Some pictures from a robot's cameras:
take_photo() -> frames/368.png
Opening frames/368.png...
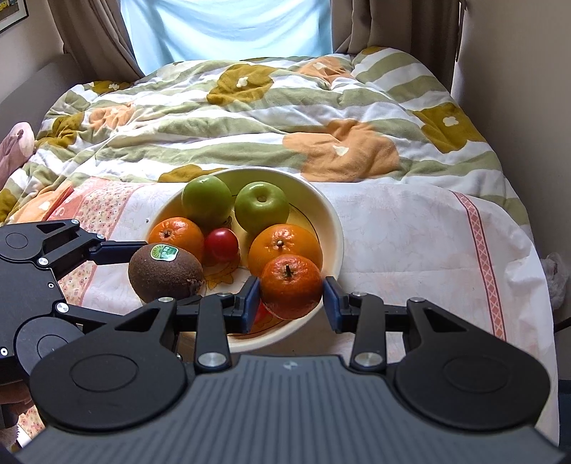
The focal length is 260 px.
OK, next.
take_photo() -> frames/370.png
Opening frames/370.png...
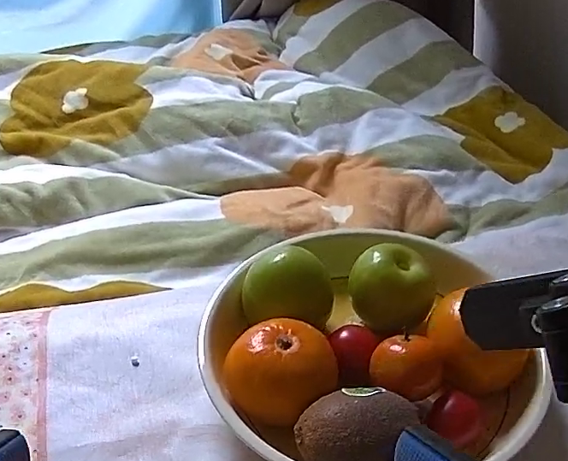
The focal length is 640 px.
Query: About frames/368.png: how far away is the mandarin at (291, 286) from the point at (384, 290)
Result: About 5.5 inches.
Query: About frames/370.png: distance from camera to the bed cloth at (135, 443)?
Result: 12.9 inches, roughly.
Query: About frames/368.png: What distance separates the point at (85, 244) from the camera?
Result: 5.8 inches or so.
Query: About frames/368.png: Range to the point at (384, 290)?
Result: Approximately 9.1 inches.
